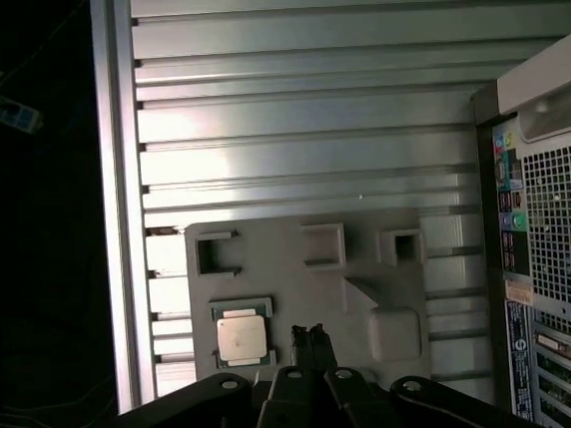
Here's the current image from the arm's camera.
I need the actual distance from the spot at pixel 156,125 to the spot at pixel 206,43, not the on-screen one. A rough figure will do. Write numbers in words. nine centimetres
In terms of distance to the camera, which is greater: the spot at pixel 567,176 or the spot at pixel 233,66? the spot at pixel 233,66
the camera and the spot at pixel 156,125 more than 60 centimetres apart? no
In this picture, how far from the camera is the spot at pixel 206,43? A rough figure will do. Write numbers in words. thirty-seven centimetres
